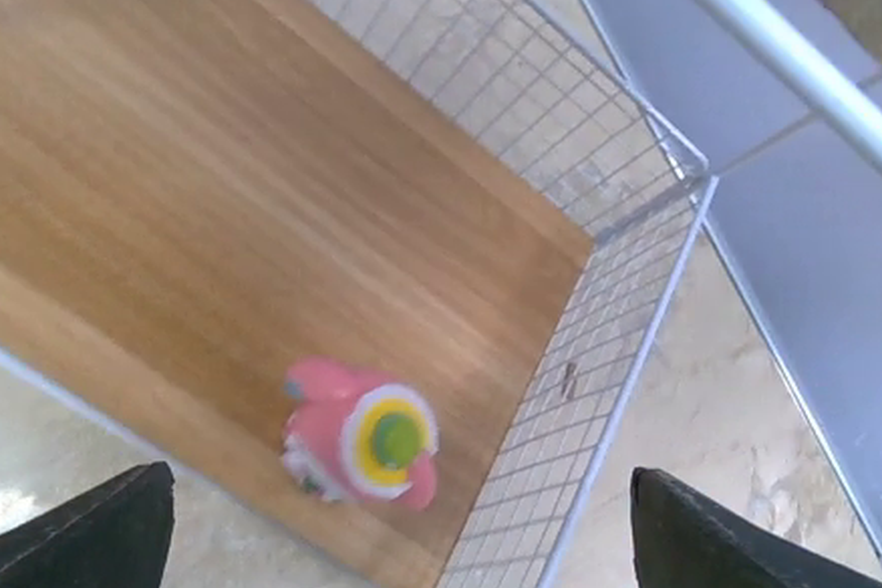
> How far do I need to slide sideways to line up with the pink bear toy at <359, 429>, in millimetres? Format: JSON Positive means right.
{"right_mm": -15}
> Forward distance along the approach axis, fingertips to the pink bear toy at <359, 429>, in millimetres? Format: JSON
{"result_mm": 56}
